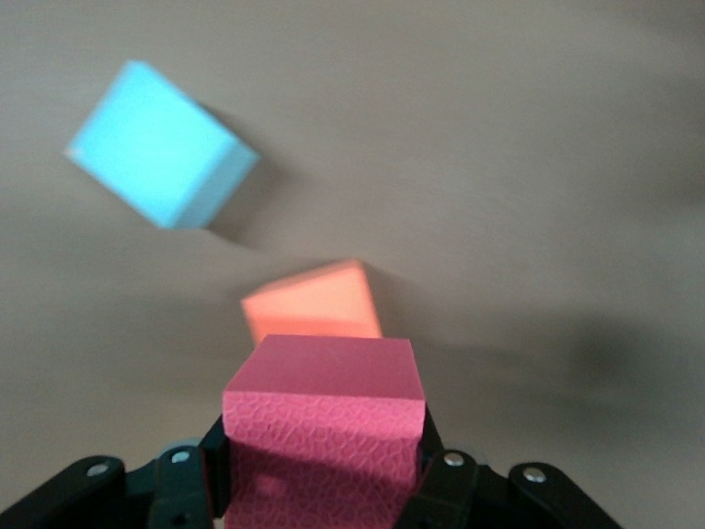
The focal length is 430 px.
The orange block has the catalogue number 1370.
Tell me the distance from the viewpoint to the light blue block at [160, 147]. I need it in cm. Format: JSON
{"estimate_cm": 21.1}

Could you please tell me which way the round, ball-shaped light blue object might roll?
It's actually a block with flat sides, not a ball.

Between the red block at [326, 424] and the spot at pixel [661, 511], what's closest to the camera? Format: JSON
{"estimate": "red block at [326, 424]"}

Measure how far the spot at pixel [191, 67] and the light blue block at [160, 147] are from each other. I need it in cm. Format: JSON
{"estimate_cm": 8.3}

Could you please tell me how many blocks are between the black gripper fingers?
Just one block.

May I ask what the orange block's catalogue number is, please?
It is 1370.

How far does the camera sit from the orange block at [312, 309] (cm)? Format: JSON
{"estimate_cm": 21.7}

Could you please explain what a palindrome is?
A palindrome is a word or phrase that reads the same forwards and backwards, such as "level".

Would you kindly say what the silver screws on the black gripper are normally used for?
They are normally used to fasten parts together.

